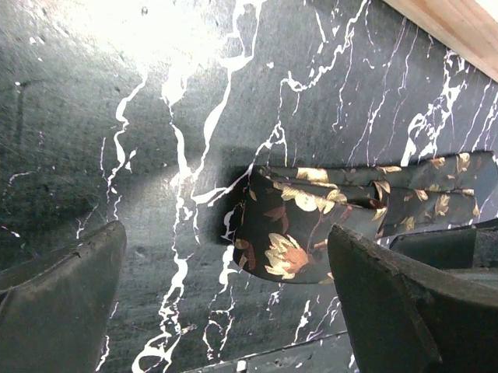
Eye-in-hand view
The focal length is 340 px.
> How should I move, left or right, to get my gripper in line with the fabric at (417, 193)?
right
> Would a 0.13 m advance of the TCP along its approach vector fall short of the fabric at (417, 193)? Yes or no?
no
